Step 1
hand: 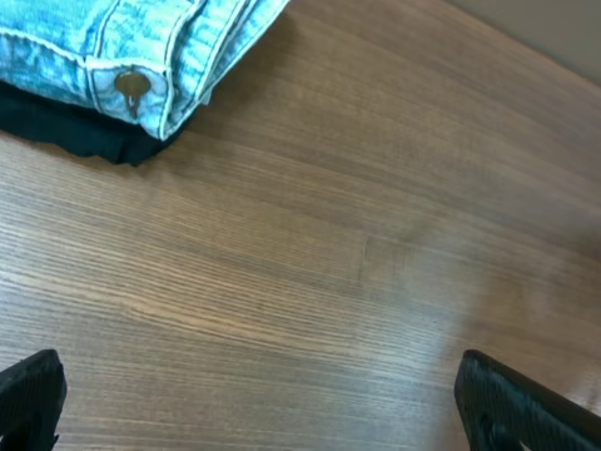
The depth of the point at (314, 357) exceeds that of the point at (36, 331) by 7.0cm.
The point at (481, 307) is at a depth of 36.3cm.
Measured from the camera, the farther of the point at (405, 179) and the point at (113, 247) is the point at (405, 179).
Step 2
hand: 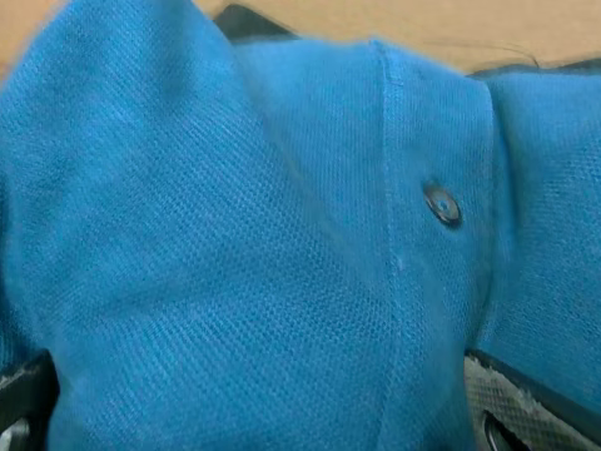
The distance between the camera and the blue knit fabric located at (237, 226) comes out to 7.7cm.
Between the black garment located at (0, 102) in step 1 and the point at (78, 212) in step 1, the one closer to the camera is the black garment located at (0, 102) in step 1.
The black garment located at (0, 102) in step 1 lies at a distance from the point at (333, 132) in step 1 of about 23.2cm.
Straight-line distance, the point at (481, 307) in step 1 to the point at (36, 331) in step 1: 33.7cm.
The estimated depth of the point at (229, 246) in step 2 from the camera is 7.5cm.
